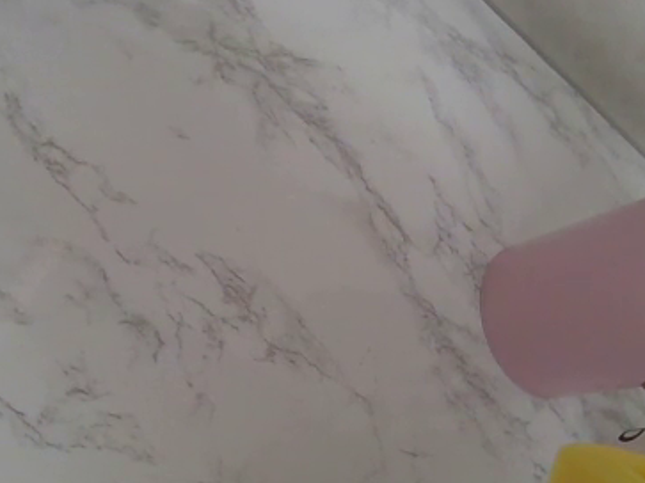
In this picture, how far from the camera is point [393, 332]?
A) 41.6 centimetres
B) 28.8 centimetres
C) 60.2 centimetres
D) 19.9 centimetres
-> A) 41.6 centimetres
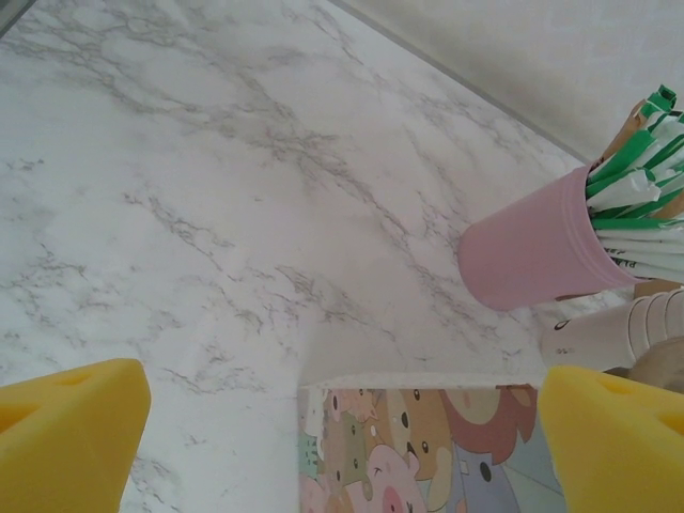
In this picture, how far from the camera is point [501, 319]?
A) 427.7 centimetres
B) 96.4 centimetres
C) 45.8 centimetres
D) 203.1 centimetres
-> C) 45.8 centimetres
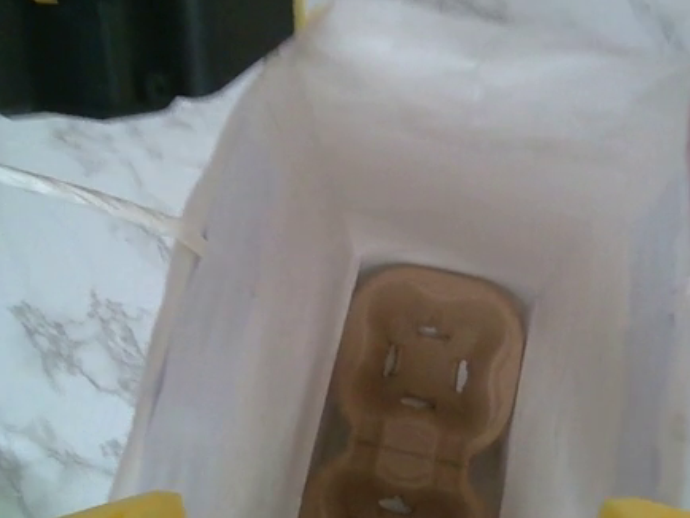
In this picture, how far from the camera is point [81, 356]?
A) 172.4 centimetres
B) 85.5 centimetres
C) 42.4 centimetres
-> C) 42.4 centimetres
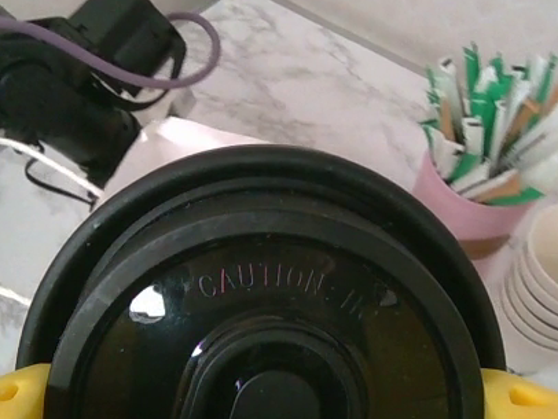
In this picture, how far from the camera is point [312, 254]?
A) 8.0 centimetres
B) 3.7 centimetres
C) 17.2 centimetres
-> A) 8.0 centimetres
